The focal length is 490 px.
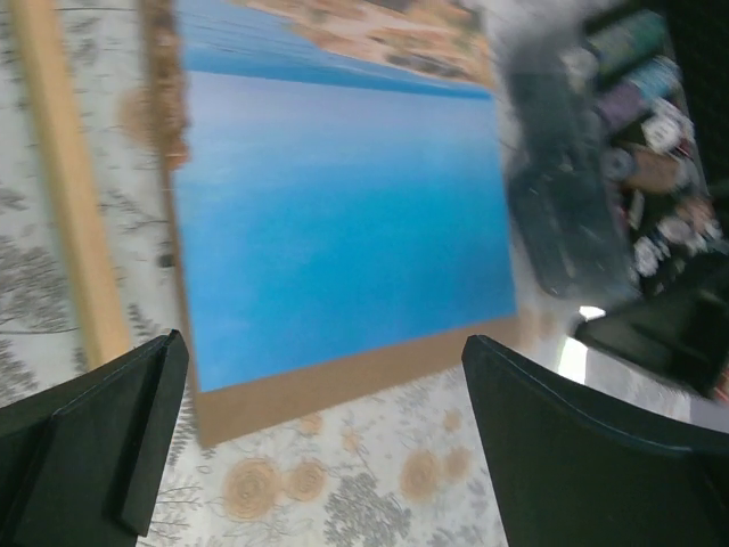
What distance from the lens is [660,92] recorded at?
0.523 meters

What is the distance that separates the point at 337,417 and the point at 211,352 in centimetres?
10.9

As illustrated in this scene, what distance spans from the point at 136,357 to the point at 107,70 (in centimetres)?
22.3

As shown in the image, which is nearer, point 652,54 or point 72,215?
point 72,215

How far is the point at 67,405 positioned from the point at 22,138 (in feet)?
0.727

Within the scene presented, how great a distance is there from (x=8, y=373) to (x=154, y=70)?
18.5 centimetres

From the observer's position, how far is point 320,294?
0.341 metres

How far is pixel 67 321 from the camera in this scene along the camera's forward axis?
250mm

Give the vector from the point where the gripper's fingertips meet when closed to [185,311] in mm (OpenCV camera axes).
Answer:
(-95, 2, 138)

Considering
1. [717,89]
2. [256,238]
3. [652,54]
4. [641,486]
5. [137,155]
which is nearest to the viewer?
[641,486]

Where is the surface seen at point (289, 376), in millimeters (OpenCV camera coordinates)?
(-50, 69, 325)

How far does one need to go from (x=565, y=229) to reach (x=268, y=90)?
0.313 meters

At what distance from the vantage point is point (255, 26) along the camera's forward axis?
320 mm

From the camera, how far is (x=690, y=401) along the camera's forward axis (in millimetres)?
690

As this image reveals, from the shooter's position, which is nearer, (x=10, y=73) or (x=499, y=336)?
(x=10, y=73)

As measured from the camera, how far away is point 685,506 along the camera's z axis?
0.059 m

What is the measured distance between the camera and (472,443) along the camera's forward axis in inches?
17.00

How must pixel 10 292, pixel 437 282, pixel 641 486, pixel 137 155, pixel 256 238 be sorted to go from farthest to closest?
pixel 437 282 → pixel 256 238 → pixel 137 155 → pixel 10 292 → pixel 641 486

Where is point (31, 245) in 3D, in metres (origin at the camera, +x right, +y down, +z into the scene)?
(-0.173, -0.015, 0.242)

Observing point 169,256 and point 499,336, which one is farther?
point 499,336

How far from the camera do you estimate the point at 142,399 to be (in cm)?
11.1

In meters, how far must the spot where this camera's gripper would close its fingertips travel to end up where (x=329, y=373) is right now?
0.201

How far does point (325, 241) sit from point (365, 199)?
0.048 meters

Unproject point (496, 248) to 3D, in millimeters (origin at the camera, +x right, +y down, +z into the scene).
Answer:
(118, -22, 450)

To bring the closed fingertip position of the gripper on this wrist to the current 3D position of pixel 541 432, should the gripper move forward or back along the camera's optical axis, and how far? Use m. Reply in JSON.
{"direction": "back", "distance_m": 0.051}

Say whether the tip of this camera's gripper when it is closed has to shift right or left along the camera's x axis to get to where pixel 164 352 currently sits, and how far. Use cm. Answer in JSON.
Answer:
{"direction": "left", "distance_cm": 4.0}

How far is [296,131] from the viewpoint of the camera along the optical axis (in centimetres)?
33.5
